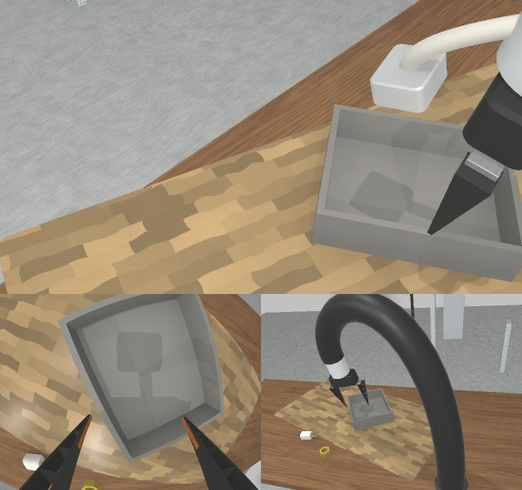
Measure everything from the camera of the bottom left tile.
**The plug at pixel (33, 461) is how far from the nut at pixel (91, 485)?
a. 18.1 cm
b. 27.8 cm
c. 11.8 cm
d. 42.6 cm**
c

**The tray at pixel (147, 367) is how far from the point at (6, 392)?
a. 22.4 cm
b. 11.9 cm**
a

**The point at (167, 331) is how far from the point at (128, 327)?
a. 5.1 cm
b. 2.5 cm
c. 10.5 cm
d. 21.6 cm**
a

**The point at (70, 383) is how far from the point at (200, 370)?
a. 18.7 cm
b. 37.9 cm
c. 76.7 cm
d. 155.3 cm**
a

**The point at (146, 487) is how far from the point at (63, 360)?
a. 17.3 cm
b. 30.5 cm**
b

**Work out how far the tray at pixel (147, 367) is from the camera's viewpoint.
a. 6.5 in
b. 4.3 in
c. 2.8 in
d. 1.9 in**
a

